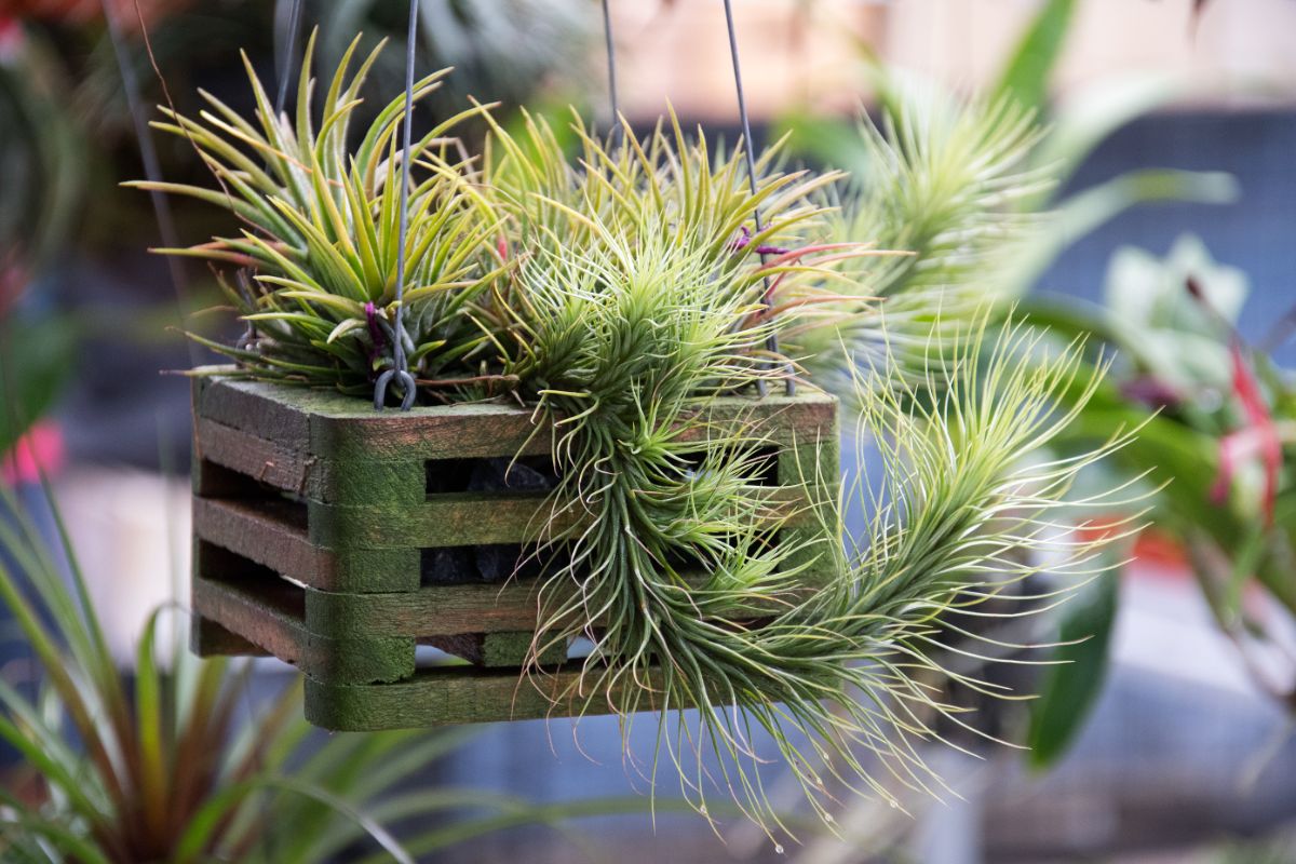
Prompt: What would a ruler say the wooden crate located at (390,531) is, lengthwise?
(1) 11.7 centimeters (2) 17.9 centimeters (3) 27.5 centimeters (4) 7.6 centimeters
Response: 2

